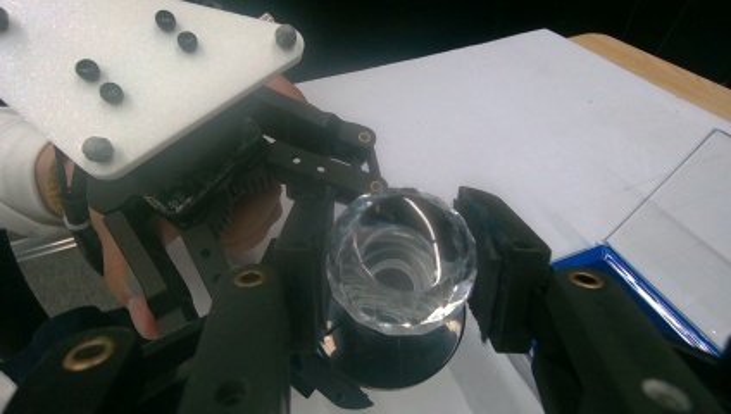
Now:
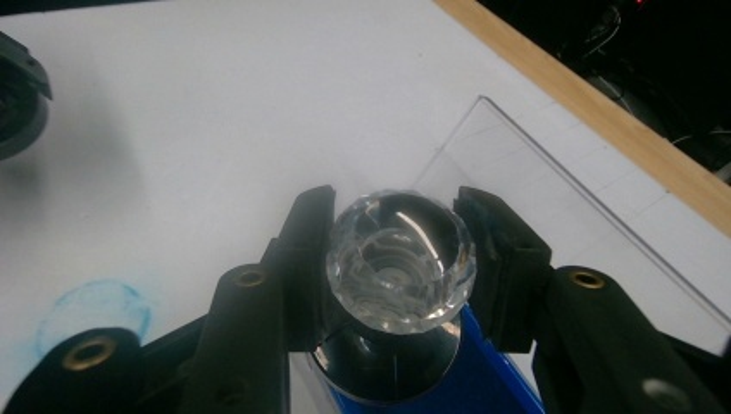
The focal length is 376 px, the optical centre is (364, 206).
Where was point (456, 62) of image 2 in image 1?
[630, 106]
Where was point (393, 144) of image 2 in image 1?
[580, 183]
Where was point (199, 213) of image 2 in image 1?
hidden
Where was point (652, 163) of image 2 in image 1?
out of view
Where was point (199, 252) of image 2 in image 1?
hidden
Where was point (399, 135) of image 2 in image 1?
[584, 175]
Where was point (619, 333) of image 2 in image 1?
on the gripper
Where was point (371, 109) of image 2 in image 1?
[551, 152]
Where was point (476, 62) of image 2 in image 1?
[653, 105]
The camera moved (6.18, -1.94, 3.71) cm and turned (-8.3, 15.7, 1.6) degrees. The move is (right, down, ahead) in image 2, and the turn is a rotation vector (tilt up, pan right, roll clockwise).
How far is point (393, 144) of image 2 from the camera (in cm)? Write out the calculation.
In image 1: (580, 183)
Lens distortion: small
Without the rotation = (580, 183) rotated by (8.3, -15.7, -1.6) degrees = (460, 128)
Parallax in x = 460 - 393 = 67 px
Pixels from centre = 460 - 364 = 96 px
Depth = (focal length * move right - pixels from centre * move ahead) / parallax = (376 * 6.18 - 96 * 3.71) / 67 = (2323.68 - 356.16) / 67 = 1967.52 / 67 = 29.4 cm
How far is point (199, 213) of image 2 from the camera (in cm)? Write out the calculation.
In image 1: hidden, so can't triangulate
Depth by eye ≈ 22.8 cm
